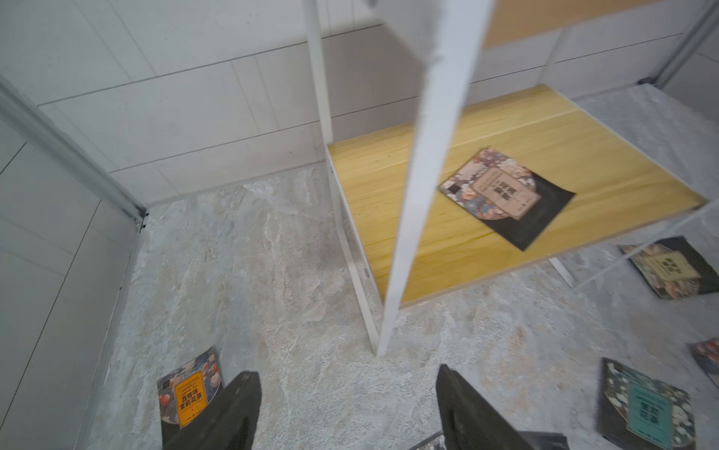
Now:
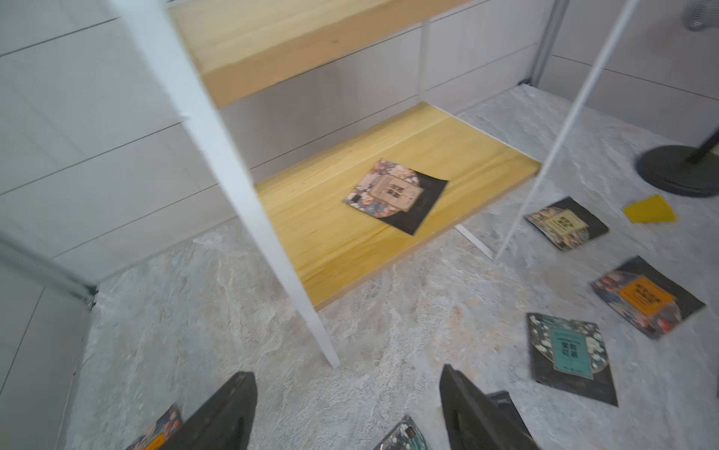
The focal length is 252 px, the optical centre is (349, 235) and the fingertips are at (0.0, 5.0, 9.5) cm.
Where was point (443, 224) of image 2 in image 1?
[562, 246]
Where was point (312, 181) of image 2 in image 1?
[400, 155]
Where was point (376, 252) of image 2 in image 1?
[475, 260]
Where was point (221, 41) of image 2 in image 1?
out of view
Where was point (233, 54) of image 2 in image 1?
out of view
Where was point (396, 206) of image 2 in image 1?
[504, 209]
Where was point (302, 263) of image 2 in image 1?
[385, 251]
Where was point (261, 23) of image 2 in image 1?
out of view
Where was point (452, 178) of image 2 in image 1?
[578, 190]
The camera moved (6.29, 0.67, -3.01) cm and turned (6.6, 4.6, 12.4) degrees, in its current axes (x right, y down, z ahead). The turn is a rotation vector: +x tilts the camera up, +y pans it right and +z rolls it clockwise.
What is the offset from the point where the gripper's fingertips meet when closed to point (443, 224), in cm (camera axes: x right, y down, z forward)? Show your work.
Match in image 1: (562, 246)
Lens distortion: small
Corrected for the turn = (562, 246) rotated by (-6.6, -4.6, -12.4) degrees = (530, 232)
Parallax in x = 530 - 443 = 87 px
Pixels from centre = 530 - 349 = 181 px
Depth = (focal length · move right - pixels from centre · move ahead) / parallax = (252 · 6.29 - 181 · (-3.01)) / 87 = (1585.08 - (-544.81)) / 87 = 2129.89 / 87 = 24.5 cm
Right of the camera = (x - centre x) · depth / focal length = (443 - 349) · 24.5 / 252 = 9.1 cm
Down from the camera = (y - centre y) · depth / focal length = (224 - 235) · 24.5 / 252 = -1.1 cm
From the fingertips = (right, down, depth) - fingertips = (9.1, -1.1, 24.5) - (0.0, 5.0, 9.5) = (9.1, -6.1, 15.0) cm
Would the fingertips close on that exact spot? no
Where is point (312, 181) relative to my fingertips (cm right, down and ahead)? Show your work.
Match in image 1: (400, 155)
Lens distortion: small
Corrected for the turn = (400, 155) rotated by (-6.6, -4.6, -12.4) degrees = (364, 180)
Parallax in x = 364 - 312 = 52 px
Pixels from centre = 364 - 349 = 15 px
Depth = (focal length · move right - pixels from centre · move ahead) / parallax = (252 · 6.29 - 15 · (-3.01)) / 52 = (1585.08 - (-45.15)) / 52 = 1630.23 / 52 = 31.4 cm
Right of the camera ≈ -4.6 cm
Down from the camera ≈ -6.4 cm
From the fingertips = (right, down, depth) - fingertips = (-4.6, -6.4, 31.4) - (0.0, 5.0, 9.5) = (-4.6, -11.4, 21.9) cm
Would the fingertips close on that exact spot? no
